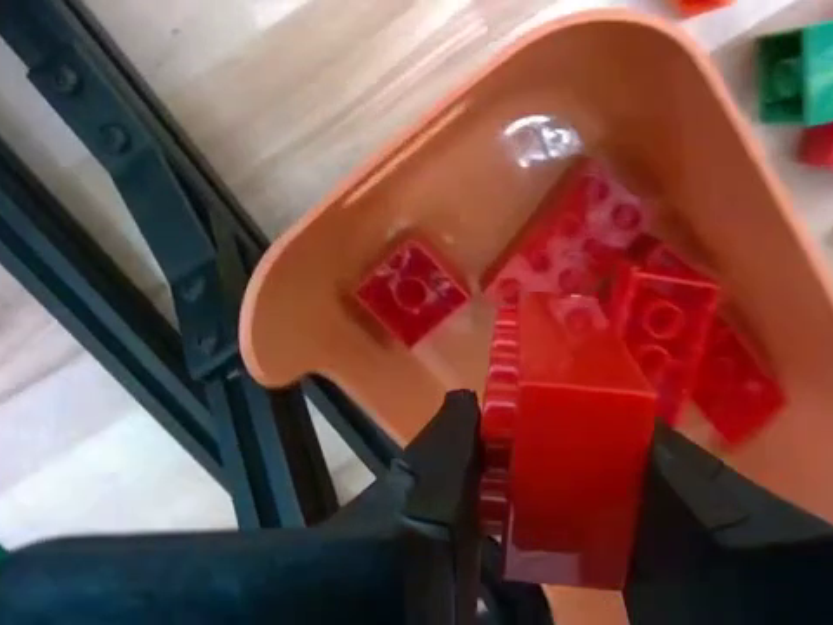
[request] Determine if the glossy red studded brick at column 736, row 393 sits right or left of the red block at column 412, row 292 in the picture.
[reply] right
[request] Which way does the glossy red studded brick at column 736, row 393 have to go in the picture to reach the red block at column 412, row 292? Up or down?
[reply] up
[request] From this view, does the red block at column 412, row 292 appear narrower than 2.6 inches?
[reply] yes
